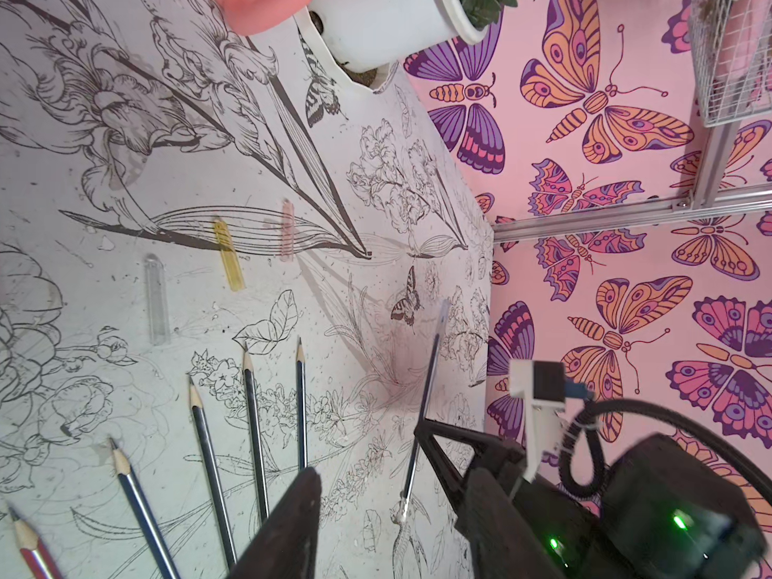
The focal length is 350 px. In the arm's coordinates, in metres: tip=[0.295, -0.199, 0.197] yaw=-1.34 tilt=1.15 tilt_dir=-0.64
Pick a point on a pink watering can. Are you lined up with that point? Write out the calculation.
Pink watering can: pixel (259, 4)
Where the gripper would land if it went straight down: (95, 421)
Offset right in the picture ≈ 0.040 m
Offset up in the picture ≈ 0.244 m
Picture right, in the arm's axes = (cos(yaw), sin(yaw)) = (cos(-1.34), sin(-1.34)) = (0.229, -0.973)
Picture up, in the arm's axes = (-sin(yaw), cos(yaw)) = (0.973, 0.229)
Move = offset right × picture right + offset up × picture up = 0.040 × (0.229, -0.973) + 0.244 × (0.973, 0.229) = (0.247, 0.017) m
Target = tip + move = (0.295, -0.199) + (0.247, 0.017) = (0.542, -0.182) m
Length of the move = √(0.247² + 0.017²) = 0.248 m
Lined up (within 0.02 m)? 0.248 ≥ 0.02, so no
